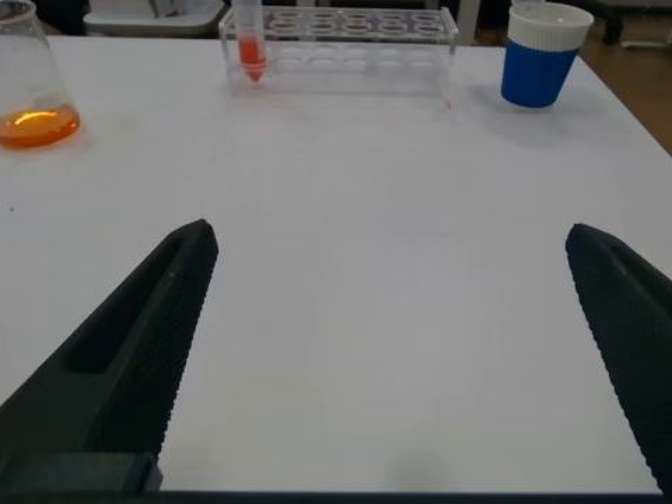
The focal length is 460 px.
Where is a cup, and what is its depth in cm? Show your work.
Location: (549, 25)
Edges: (505, 50), (573, 58)
Size in pixels = sqrt((573 - 505)^2 + (58 - 50)^2) = 68 px
Real size ≈ 6.5 cm
Distance from the camera = focal length * real size / size in pixels = 460 * 6.5 / 68 = 44.0 cm
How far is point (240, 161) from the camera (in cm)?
40.6
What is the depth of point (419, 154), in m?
0.419
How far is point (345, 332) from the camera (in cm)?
27.5
